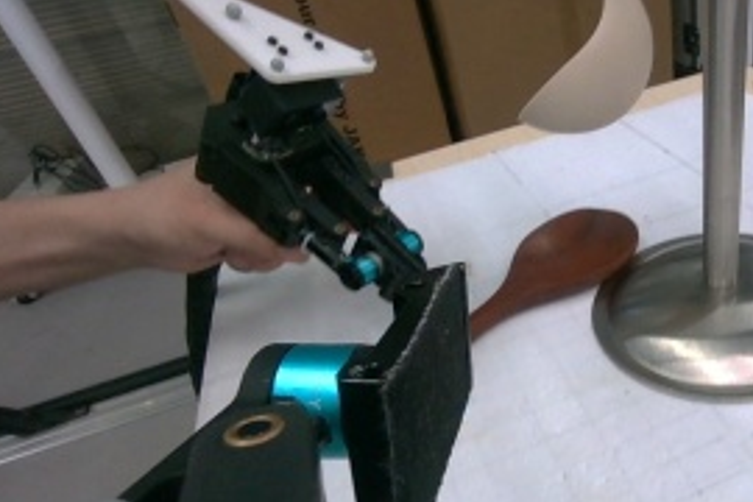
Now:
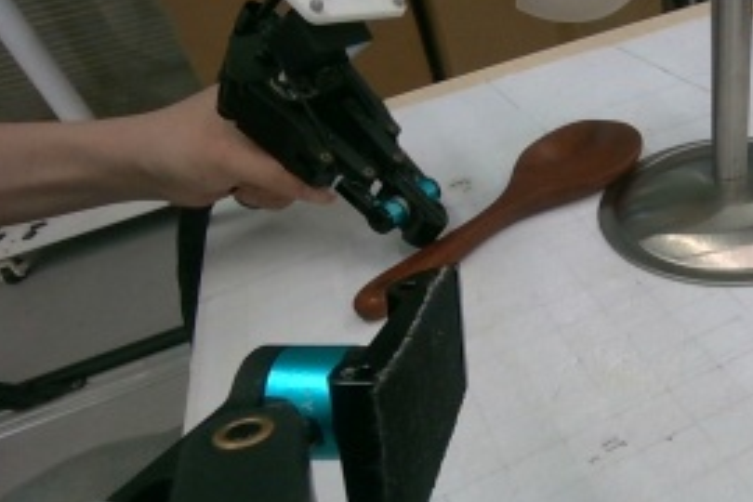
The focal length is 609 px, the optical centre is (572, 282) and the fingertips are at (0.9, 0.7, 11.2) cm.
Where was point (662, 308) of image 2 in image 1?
[648, 423]
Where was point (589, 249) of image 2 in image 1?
[581, 351]
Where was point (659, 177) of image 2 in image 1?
[654, 271]
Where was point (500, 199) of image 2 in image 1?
[499, 292]
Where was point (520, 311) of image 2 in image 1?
[511, 416]
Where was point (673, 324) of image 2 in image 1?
[658, 442]
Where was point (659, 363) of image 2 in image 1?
[641, 485]
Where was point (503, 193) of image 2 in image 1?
[502, 285]
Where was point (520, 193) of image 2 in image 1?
[517, 288]
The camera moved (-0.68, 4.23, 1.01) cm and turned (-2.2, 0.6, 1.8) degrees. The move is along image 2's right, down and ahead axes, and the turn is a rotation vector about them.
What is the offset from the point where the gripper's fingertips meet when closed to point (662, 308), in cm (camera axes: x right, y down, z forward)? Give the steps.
Same point in image 1: (648, 423)
Lens distortion: small
With the camera's turn undone = (648, 423) rotated by (2.2, -0.6, -1.8) degrees = (645, 396)
Parallax in y = 396 - 308 = 88 px
Pixels from centre = 396 - 282 = 114 px
Depth = (focal length · move down - pixels from centre · move ahead) / parallax = (609 · 4.23 - 114 · 1.01) / 88 = (2576.07 - 115.14) / 88 = 2460.93 / 88 = 28.0 cm
Right of the camera = (x - centre x) · depth / focal length = (662 - 572) · 28.0 / 609 = 4.1 cm
Down from the camera = (y - centre y) · depth / focal length = (308 - 282) · 28.0 / 609 = 1.2 cm
From the fingertips = (right, down, depth) - fingertips = (4.1, 1.2, 28.0) - (0.9, 0.7, 11.2) = (3.2, 0.5, 16.8) cm
Is that point where the fingertips would close? no
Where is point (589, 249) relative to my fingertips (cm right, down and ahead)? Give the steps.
Same point in image 1: (581, 351)
Lens distortion: small
With the camera's turn undone = (581, 351) rotated by (2.2, -0.6, -1.8) degrees = (576, 327)
Parallax in y = 327 - 249 = 78 px
Pixels from centre = 327 - 282 = 45 px
Depth = (focal length · move down - pixels from centre · move ahead) / parallax = (609 · 4.23 - 45 · 1.01) / 78 = (2576.07 - 45.45) / 78 = 2530.62 / 78 = 32.4 cm
Right of the camera = (x - centre x) · depth / focal length = (589 - 572) · 32.4 / 609 = 0.9 cm
Down from the camera = (y - centre y) · depth / focal length = (249 - 282) · 32.4 / 609 = -1.8 cm
From the fingertips = (right, down, depth) - fingertips = (0.9, -1.8, 32.4) - (0.9, 0.7, 11.2) = (0.0, -2.5, 21.2) cm
Is that point where the fingertips would close? no
